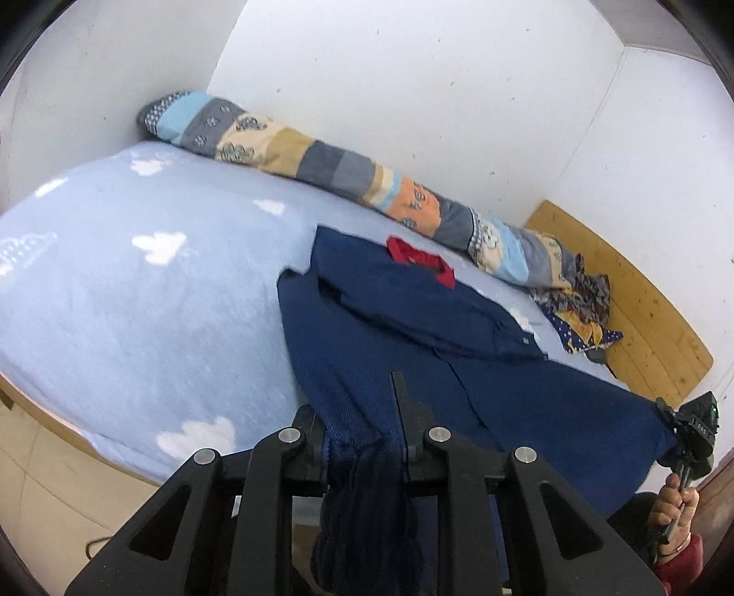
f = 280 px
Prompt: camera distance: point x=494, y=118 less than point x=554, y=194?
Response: Yep.

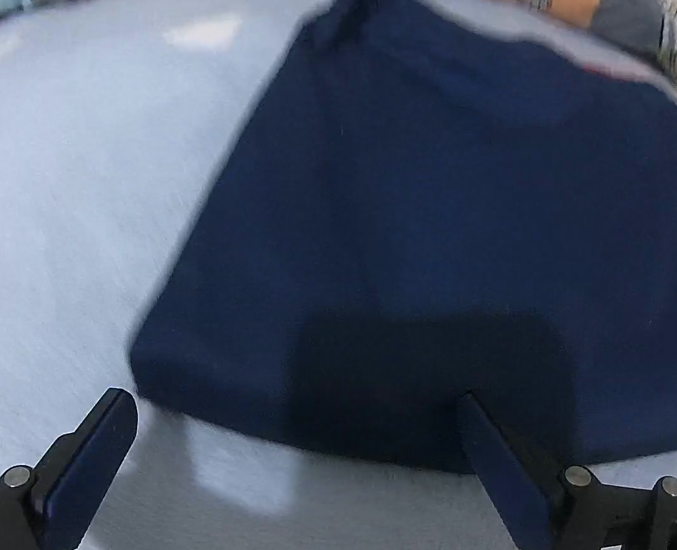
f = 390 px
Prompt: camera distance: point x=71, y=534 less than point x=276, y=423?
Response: Yep.

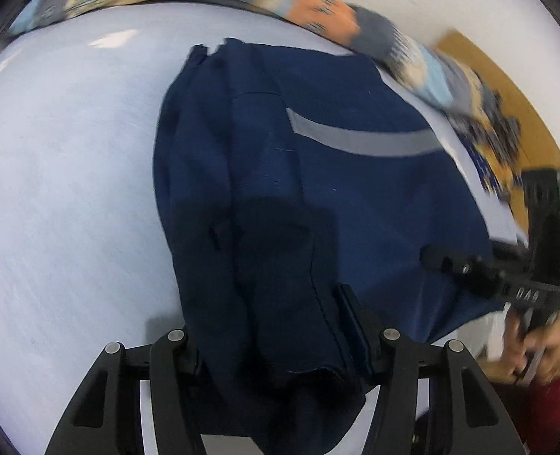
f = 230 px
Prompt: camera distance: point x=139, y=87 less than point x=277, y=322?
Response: Nope.

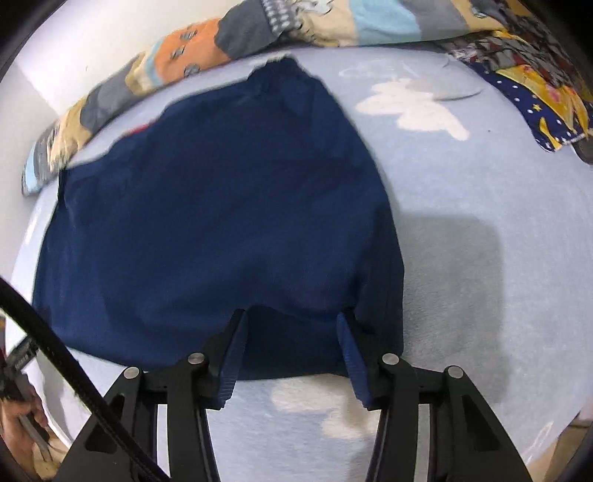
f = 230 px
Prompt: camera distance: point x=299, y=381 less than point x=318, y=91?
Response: Yep.

